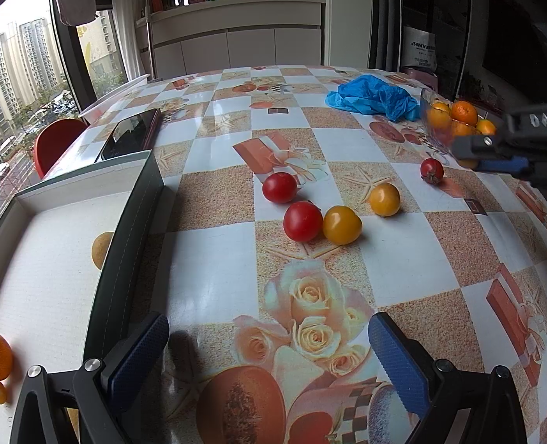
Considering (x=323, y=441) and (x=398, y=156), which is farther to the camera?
(x=398, y=156)

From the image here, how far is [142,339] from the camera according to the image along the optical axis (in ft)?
0.255

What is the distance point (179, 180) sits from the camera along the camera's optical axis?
195mm

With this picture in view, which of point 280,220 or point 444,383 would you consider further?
point 280,220

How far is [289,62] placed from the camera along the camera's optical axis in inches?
51.02

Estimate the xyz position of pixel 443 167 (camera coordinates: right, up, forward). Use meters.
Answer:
(0.182, 0.063, 0.207)

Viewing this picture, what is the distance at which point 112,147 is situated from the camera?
241mm

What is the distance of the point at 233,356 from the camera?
0.331 feet

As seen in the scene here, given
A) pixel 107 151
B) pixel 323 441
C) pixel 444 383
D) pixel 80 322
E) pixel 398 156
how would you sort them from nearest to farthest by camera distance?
pixel 444 383 → pixel 323 441 → pixel 80 322 → pixel 398 156 → pixel 107 151

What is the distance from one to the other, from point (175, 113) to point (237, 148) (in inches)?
6.65

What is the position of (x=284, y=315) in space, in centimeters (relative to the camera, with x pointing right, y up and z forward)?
(0.6, -4.7, 11.5)

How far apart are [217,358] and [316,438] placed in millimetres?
62

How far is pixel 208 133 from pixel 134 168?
0.103m

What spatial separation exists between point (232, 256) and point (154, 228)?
0.067 meters

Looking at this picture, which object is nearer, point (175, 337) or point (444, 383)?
point (444, 383)

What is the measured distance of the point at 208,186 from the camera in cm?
18.8

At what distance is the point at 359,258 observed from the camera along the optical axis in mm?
137

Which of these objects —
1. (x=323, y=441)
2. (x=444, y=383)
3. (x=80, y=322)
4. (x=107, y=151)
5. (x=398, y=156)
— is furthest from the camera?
(x=107, y=151)

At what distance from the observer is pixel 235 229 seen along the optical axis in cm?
15.4

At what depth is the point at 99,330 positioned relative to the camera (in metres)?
0.081

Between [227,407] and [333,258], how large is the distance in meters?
0.099

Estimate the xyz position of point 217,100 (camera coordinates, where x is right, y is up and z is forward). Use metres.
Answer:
(-0.083, 0.188, 0.329)

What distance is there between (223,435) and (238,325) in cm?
5.7
